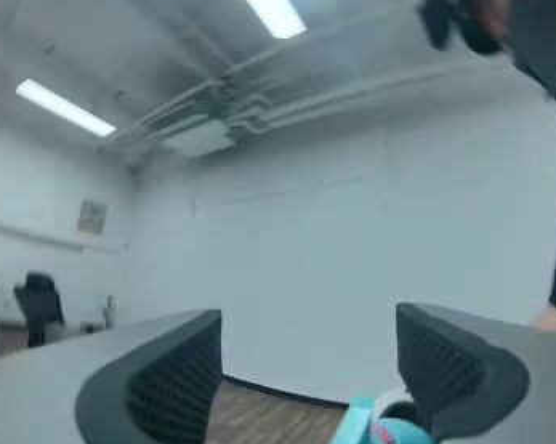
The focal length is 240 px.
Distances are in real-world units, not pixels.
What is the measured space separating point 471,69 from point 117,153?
21.214 feet

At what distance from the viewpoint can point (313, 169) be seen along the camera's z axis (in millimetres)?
3310

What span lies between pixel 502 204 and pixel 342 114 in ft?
8.00

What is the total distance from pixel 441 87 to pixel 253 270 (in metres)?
3.39

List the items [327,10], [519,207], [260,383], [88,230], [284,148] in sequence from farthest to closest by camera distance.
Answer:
[88,230] → [284,148] → [260,383] → [327,10] → [519,207]

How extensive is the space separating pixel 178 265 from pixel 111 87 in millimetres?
3305

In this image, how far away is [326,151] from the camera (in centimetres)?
325.7

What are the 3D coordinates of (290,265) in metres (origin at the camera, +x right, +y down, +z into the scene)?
(0.162, 0.570, 3.181)

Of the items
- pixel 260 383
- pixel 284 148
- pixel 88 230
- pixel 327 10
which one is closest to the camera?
pixel 327 10

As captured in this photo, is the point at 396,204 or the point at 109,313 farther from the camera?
the point at 109,313

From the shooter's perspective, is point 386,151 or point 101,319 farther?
point 101,319

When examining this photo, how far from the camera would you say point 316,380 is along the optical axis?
2.70 metres

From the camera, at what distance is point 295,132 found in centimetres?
358.4

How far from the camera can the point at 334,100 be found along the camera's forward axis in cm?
264.4

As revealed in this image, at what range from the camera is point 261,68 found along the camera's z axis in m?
3.26

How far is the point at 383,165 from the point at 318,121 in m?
1.28

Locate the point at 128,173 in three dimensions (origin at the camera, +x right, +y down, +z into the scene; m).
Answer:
(-3.681, -1.084, 5.507)

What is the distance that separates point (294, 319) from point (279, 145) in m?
2.55

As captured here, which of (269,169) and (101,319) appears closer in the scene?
(269,169)

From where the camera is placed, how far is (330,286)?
285.8cm

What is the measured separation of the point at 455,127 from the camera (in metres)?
2.38

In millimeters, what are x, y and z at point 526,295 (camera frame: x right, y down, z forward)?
(2481, 866, 1716)

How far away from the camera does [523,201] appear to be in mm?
1863
